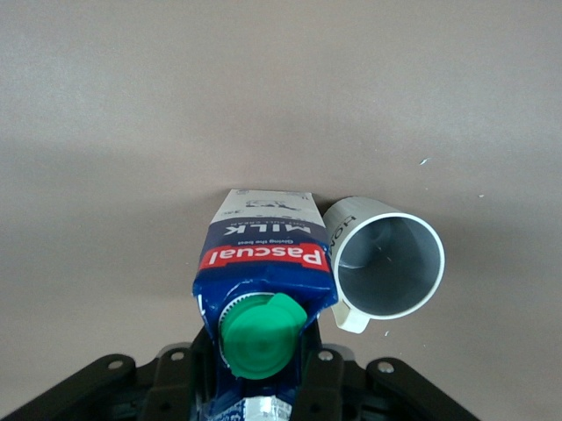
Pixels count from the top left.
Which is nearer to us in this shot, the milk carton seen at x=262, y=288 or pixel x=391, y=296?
The milk carton seen at x=262, y=288.
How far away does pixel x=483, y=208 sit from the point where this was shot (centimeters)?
Roughly 33.6 cm.
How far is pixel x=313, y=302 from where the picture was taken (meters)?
About 0.138 m from the camera.
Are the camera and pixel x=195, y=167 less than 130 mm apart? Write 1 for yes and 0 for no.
0
